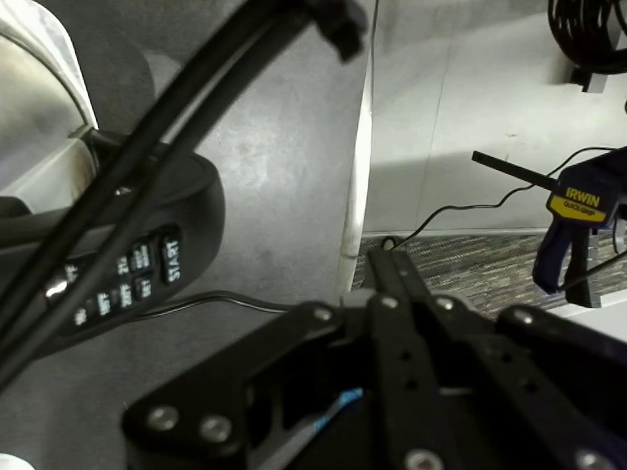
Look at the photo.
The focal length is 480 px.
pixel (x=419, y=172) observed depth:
149.1 cm
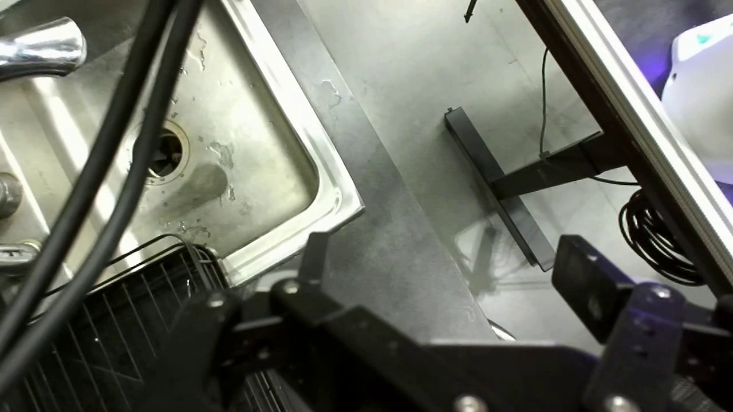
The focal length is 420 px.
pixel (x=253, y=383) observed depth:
49.7 cm
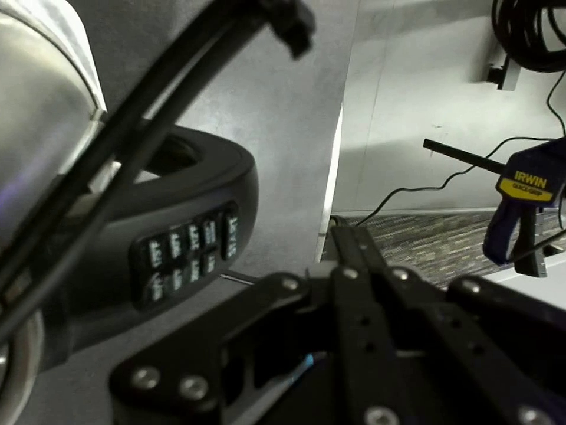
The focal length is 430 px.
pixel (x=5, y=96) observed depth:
14.9 cm
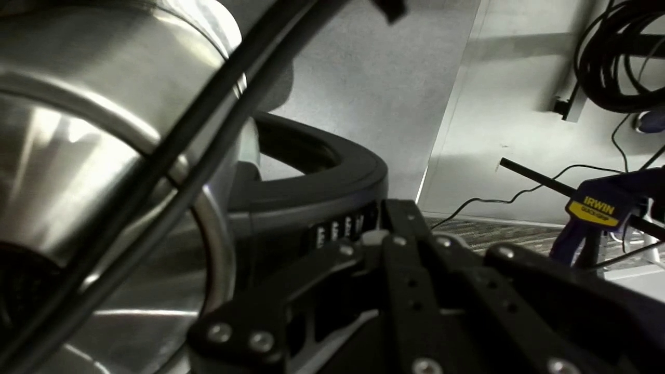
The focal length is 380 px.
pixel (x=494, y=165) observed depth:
158.6 cm
